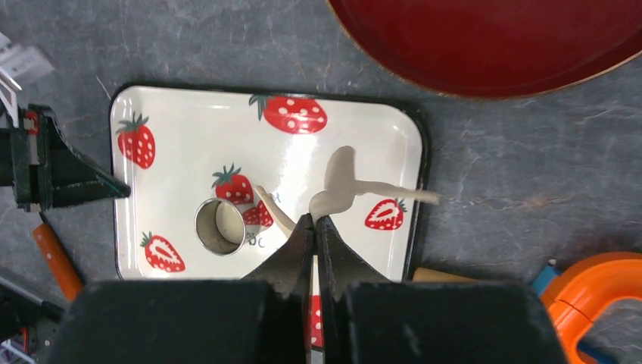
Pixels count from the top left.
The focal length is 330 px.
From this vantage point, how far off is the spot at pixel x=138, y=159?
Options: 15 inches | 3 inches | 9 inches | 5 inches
15 inches
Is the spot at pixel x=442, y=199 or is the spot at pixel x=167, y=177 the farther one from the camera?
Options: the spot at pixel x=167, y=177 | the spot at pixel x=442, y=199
the spot at pixel x=167, y=177
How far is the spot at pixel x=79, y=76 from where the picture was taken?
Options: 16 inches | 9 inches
16 inches
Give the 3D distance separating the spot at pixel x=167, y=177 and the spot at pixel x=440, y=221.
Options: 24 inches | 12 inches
12 inches
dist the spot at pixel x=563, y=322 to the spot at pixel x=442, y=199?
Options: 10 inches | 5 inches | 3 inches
5 inches
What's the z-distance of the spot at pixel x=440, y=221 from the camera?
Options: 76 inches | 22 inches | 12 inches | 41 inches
12 inches
